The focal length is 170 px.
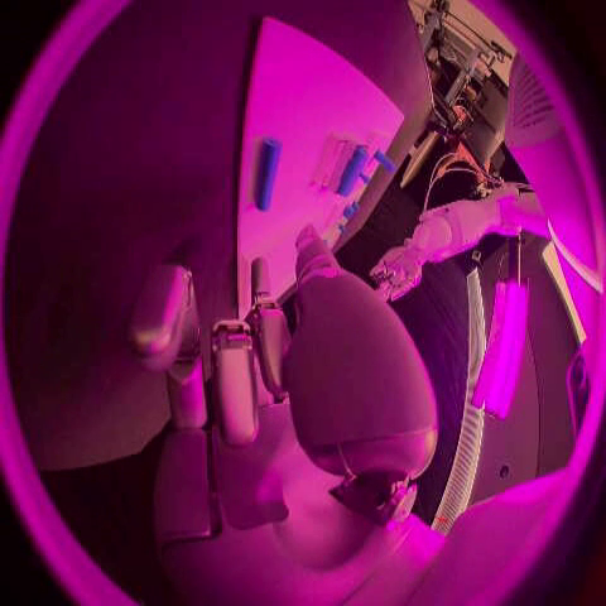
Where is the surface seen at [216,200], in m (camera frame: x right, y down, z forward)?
(-0.063, -0.063, 0.113)

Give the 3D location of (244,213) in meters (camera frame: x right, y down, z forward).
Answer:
(-0.049, -0.065, 0.143)

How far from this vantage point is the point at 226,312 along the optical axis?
0.24 metres

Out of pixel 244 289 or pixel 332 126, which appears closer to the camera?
pixel 332 126

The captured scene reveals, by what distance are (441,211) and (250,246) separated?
46.4 centimetres

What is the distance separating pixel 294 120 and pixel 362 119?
0.13m

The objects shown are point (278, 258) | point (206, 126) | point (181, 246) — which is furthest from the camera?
point (278, 258)

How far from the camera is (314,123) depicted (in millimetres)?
122

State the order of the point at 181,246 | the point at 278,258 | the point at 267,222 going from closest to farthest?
the point at 181,246 < the point at 267,222 < the point at 278,258

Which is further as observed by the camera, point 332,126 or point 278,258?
point 278,258

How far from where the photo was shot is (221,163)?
96 mm

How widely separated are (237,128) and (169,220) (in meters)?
0.07

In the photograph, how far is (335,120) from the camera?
13.5 cm

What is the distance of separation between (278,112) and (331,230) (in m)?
0.32

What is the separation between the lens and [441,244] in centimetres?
32.1

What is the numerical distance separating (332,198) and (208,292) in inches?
9.15

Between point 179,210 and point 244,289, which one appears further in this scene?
point 244,289

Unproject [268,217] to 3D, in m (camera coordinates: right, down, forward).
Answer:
(-0.032, -0.074, 0.176)

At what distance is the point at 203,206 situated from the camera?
108 mm

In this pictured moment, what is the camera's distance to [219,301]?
20.5 centimetres

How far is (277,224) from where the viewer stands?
0.20m

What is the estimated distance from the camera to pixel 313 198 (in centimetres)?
22.5

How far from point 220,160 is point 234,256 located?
0.10m
